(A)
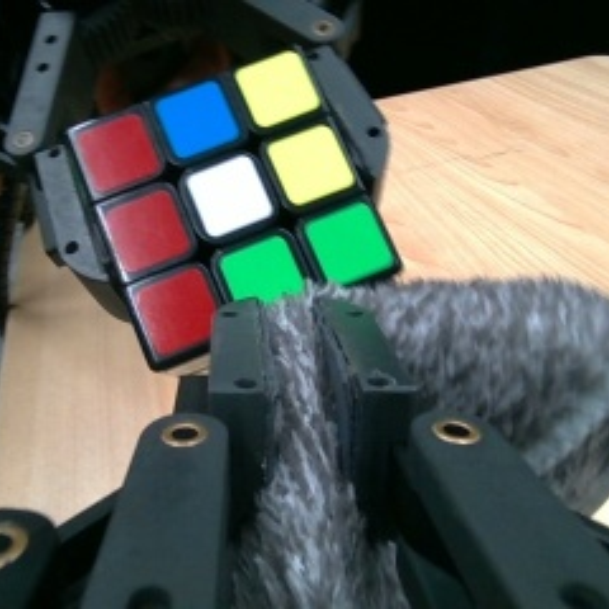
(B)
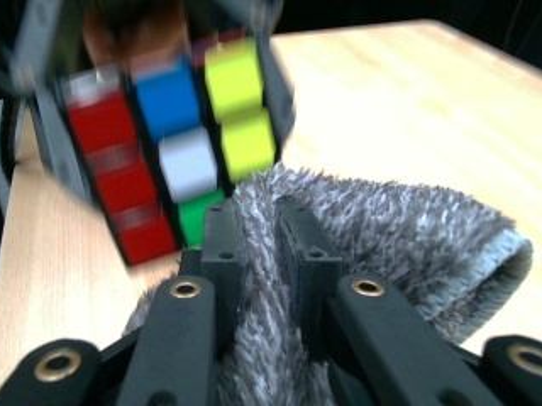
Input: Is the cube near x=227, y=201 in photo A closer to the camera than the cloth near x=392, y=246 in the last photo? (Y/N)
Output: N
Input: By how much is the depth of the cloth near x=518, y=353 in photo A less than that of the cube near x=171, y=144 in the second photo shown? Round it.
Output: 0.03 metres
